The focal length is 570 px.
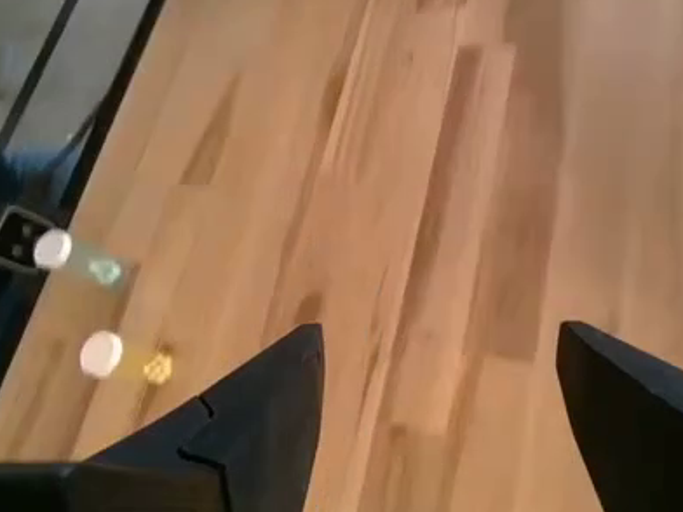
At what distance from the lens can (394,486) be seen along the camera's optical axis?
32.6 centimetres

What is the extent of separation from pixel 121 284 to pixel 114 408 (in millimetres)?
96

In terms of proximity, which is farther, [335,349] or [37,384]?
[37,384]

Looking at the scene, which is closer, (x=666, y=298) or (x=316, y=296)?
(x=666, y=298)

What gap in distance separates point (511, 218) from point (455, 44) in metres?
0.15

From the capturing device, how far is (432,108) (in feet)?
1.34

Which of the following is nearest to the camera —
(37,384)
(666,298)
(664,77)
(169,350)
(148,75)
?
(666,298)

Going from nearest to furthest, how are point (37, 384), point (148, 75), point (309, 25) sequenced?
point (37, 384)
point (309, 25)
point (148, 75)

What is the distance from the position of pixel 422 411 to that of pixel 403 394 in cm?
1.6

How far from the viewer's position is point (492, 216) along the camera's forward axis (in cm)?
36.1

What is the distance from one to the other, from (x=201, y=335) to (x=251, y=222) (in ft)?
0.30

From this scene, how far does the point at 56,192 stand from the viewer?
53.1cm

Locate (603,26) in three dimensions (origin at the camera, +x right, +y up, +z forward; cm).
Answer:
(18.5, 16.2, 37.8)

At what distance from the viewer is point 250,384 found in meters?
0.08

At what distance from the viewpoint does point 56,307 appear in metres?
0.48

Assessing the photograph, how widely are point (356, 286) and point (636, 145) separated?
0.20 meters

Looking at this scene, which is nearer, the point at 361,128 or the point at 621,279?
the point at 621,279

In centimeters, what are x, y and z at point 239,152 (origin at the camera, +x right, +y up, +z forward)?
(-8.1, 8.4, 46.5)

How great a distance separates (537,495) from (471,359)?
82 mm

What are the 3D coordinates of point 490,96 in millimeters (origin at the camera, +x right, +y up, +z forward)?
(107, 114, 393)

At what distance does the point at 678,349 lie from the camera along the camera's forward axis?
11.46 inches

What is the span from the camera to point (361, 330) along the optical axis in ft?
1.21

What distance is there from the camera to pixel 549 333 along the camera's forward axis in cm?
32.1
